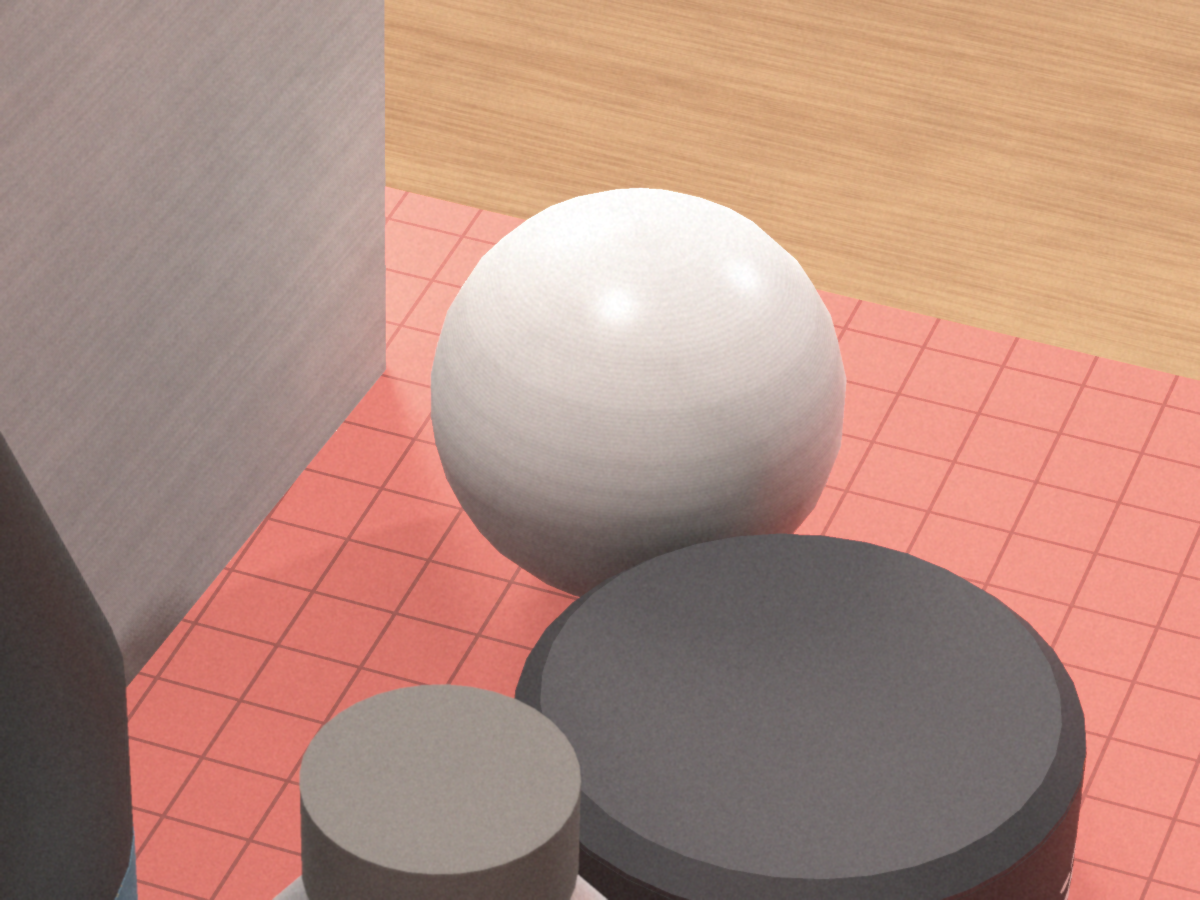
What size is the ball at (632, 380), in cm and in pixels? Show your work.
Real span ≈ 6.5 cm
Edge pixels: (434, 439), (831, 322)
Apparent span = √((831 - 434)² + (439 - 322)²) = 414 px
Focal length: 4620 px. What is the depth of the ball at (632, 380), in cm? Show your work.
Distance = focal length · real span / apparent span = 4620 · 6.5 / 414 = 72.5 cm
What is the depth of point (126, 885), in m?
0.534
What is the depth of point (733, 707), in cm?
67.9
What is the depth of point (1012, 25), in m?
2.323
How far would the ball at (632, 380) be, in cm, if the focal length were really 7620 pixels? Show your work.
Distance = focal length · real span / apparent span = 7620 · 6.5 / 414 = 119.6 cm
